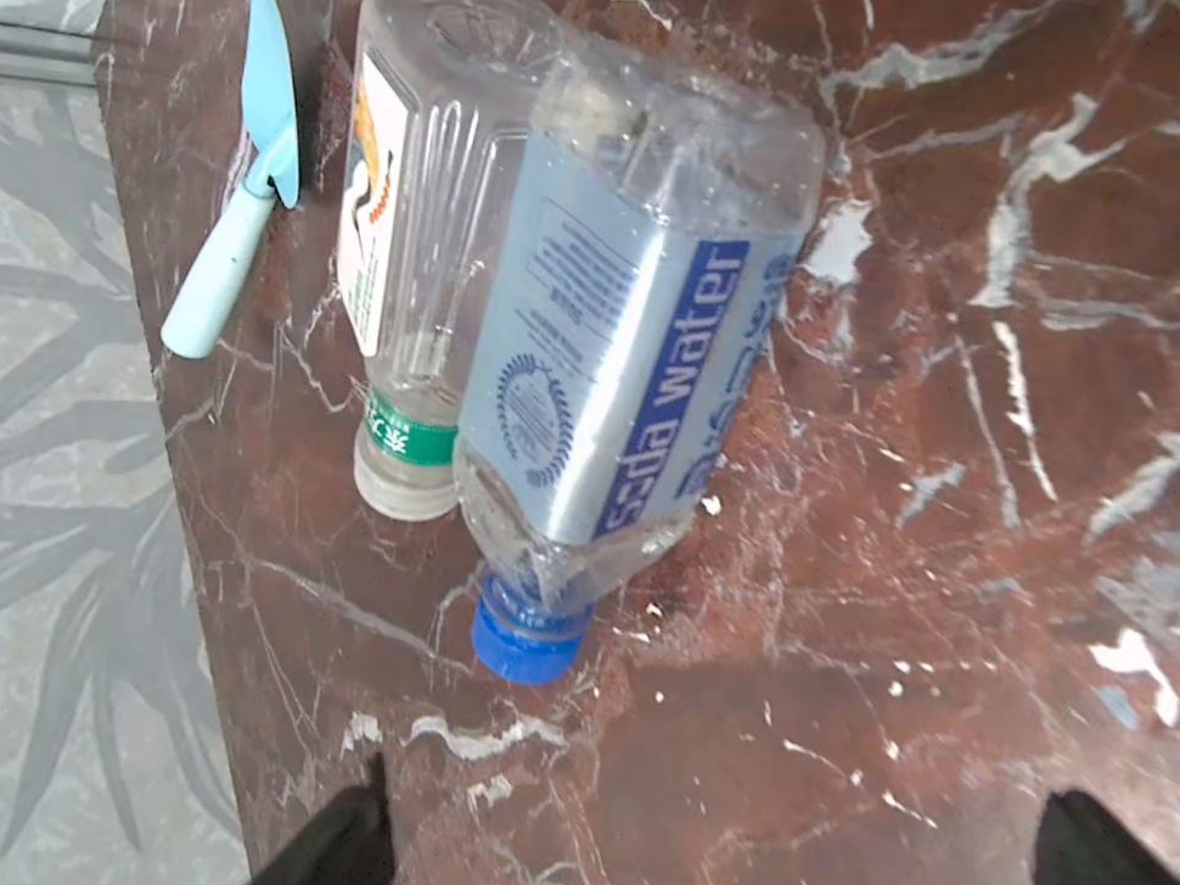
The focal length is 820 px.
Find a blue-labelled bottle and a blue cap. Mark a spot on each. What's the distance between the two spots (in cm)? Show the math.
Blue-labelled bottle: at (672, 172), depth ~ 15.9 cm
Blue cap: at (526, 653), depth ~ 22.7 cm
Gap in the image plane ~ 11.8 cm
Depth gap = 22.7 - 15.9 = 6.8 cm
Total distance = sqrt(gap in the image plane**2 + depth gap**2) = sqrt(11.8**2 + 6.8**2) = 13.6 cm
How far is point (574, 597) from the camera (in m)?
0.216
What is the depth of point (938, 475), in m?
0.183
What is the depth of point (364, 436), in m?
0.281
